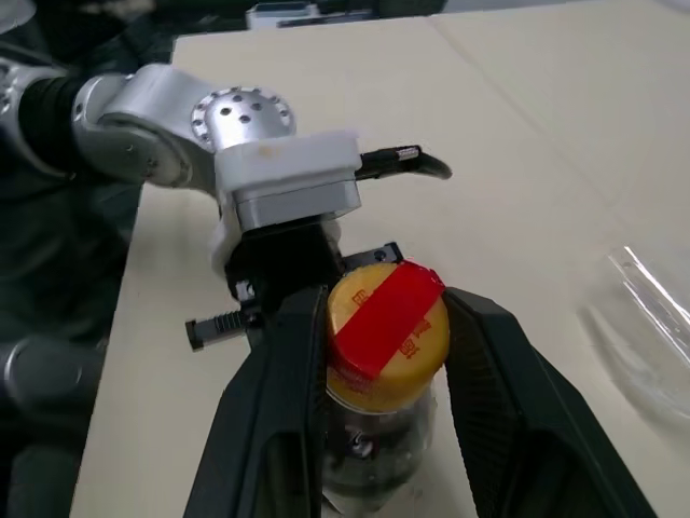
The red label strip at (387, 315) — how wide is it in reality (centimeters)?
1.1 centimeters

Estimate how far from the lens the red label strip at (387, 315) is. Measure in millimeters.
85 millimeters

